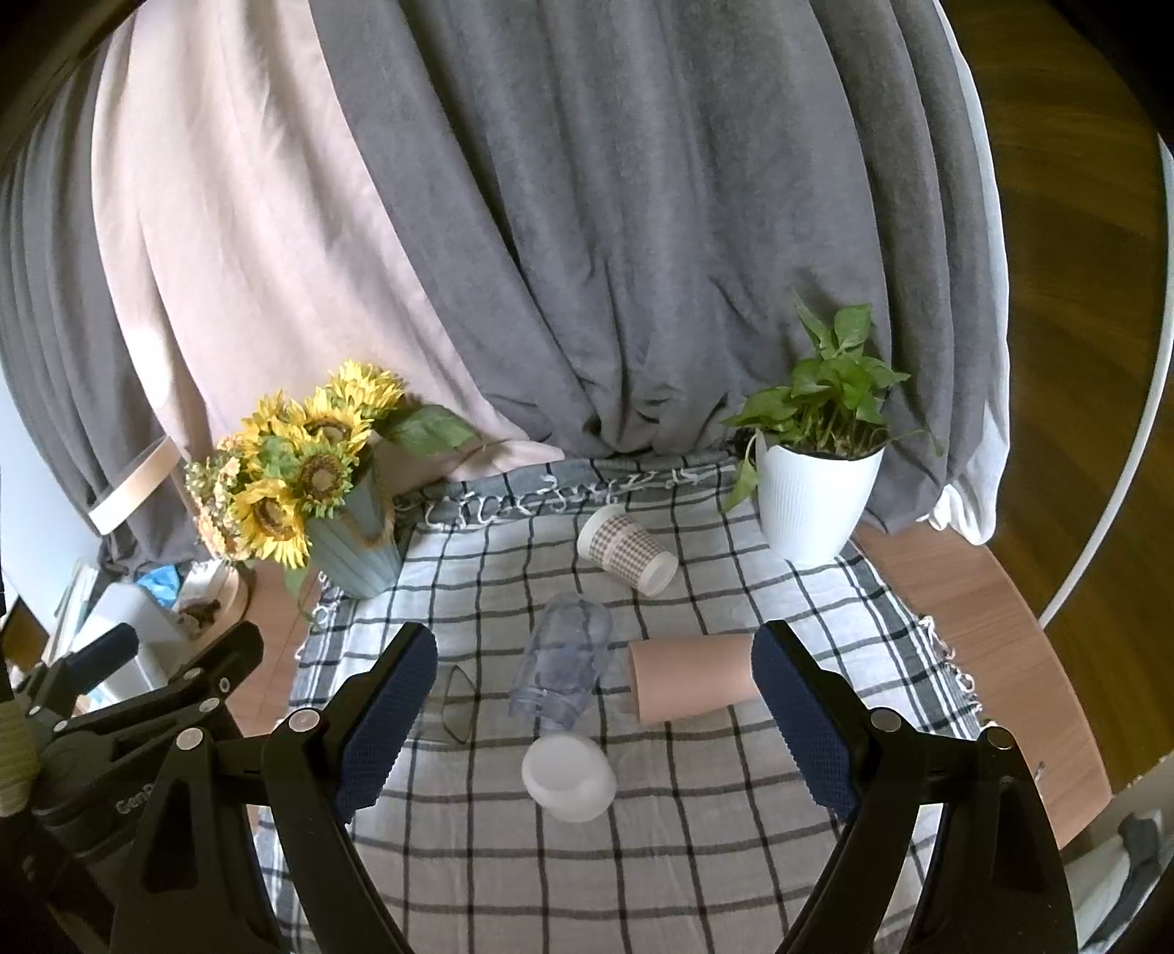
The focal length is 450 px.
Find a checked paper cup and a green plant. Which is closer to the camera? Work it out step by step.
Checked paper cup: at (628, 549), depth ≈ 45.2 cm
Green plant: at (815, 500), depth ≈ 39.5 cm
Compare the depths: 39.5 < 45.2
Answer: green plant
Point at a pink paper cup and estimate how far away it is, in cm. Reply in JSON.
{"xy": [694, 679], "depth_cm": 32.2}
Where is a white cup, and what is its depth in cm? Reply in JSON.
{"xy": [569, 776], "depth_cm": 27.4}
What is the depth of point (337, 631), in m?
0.48
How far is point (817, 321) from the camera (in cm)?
37.3
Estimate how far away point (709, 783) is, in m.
0.30
